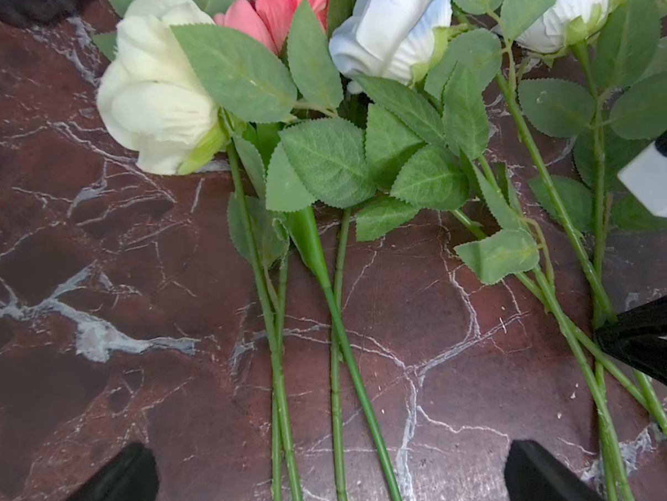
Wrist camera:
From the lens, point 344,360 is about 22.5 cm away.
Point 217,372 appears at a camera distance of 21.6 cm.
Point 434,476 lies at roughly 22.0 cm from the camera.
